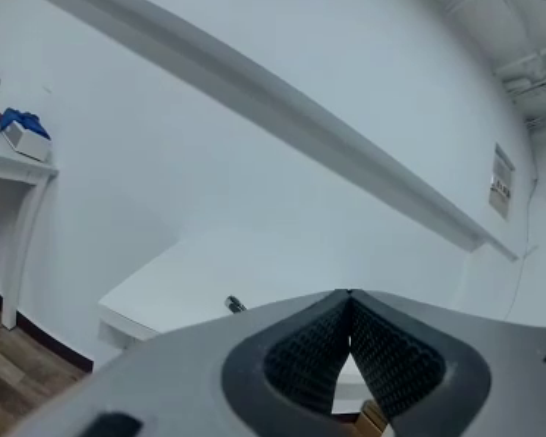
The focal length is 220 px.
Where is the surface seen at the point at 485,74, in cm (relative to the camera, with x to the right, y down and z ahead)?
(184.3, -131.0, 111.3)

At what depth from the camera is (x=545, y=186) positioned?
116.0 centimetres

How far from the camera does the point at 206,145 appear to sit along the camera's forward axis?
895 mm

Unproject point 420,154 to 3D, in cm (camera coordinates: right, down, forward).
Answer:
(74.7, -32.3, 93.2)

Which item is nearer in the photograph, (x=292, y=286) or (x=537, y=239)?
(x=292, y=286)

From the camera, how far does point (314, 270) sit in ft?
3.33

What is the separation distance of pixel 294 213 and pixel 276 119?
0.43 metres

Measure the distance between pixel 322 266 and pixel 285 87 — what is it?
80.5 centimetres

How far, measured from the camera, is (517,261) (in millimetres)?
1294

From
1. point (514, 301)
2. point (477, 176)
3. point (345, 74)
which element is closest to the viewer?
point (345, 74)

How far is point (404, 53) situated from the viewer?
35.35 inches

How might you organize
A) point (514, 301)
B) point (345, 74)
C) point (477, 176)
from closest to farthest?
point (345, 74) → point (477, 176) → point (514, 301)

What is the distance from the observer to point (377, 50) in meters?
0.86

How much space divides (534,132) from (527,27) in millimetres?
1449

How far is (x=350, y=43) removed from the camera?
0.82 meters

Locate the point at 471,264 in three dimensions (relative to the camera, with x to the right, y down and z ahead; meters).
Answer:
(1.473, 0.429, 1.254)

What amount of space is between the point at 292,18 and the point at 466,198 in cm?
142.8

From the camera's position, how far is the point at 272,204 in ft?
3.15

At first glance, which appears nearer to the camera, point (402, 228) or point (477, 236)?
point (402, 228)

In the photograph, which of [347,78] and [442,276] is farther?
[442,276]

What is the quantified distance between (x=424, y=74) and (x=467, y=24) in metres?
1.14

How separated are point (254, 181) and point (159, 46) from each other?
74.8 centimetres

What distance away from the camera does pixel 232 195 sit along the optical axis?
927 mm
